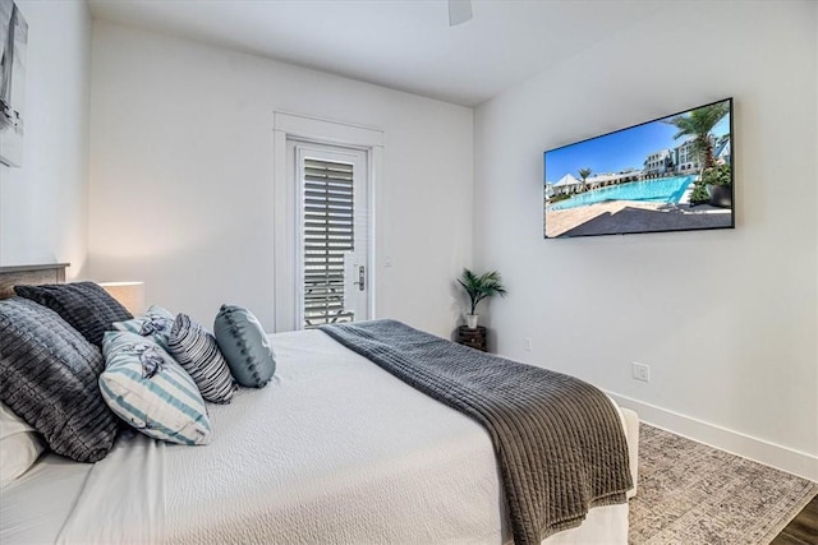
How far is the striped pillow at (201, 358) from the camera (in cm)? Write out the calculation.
Edges: (173, 320), (231, 399)
Actual size ≈ 34.1 cm
Apparent size = √((231 - 173)² + (399 - 320)²) = 98 px
Focal length ≈ 390 px
Distance from the camera = focal length × actual size / apparent size = 390 × 34.1 / 98 = 135.7 cm
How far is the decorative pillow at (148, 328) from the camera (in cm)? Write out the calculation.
Edges: (112, 324), (167, 345)
Actual size ≈ 21.5 cm
Apparent size = √((167 - 112)² + (345 - 324)²) = 59 px
Distance from the camera = focal length × actual size / apparent size = 390 × 21.5 / 59 = 142.1 cm
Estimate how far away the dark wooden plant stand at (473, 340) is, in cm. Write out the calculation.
Edges: (455, 338), (488, 338)
Actual size ≈ 34.6 cm
Apparent size = 488 - 455 = 33 px
Distance from the camera = focal length × actual size / apparent size = 390 × 34.6 / 33 = 408.9 cm
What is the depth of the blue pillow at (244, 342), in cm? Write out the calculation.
Edges: (223, 304), (263, 387)
Actual size ≈ 35.9 cm
Apparent size = √((263 - 223)² + (387 - 304)²) = 92 px
Distance from the camera = focal length × actual size / apparent size = 390 × 35.9 / 92 = 152.2 cm
